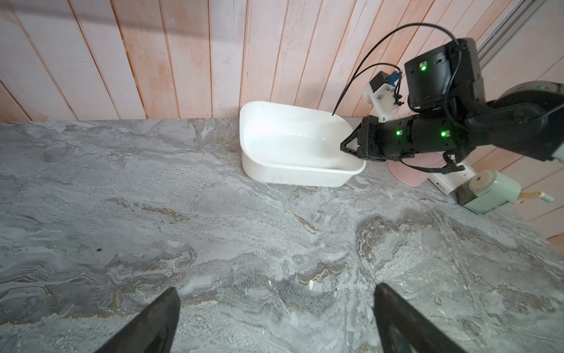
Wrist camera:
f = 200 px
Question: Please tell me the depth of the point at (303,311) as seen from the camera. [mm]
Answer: 266 millimetres

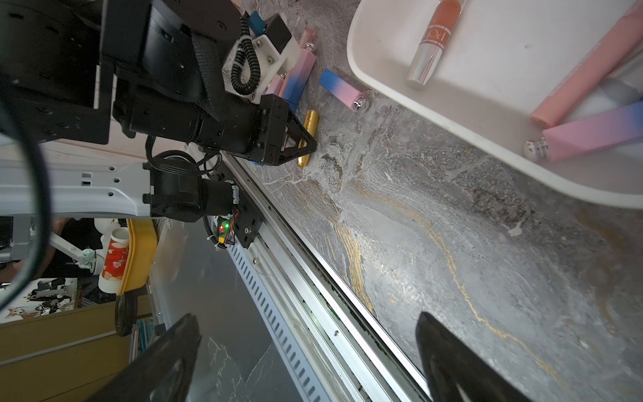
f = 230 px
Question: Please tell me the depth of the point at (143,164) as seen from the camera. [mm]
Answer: 308 millimetres

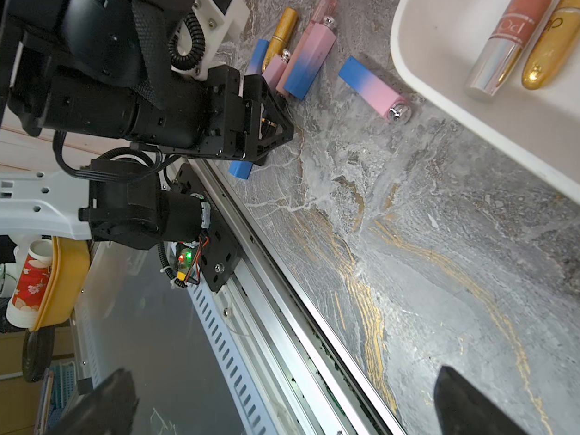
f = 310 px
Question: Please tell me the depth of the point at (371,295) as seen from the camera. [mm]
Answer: 264 millimetres

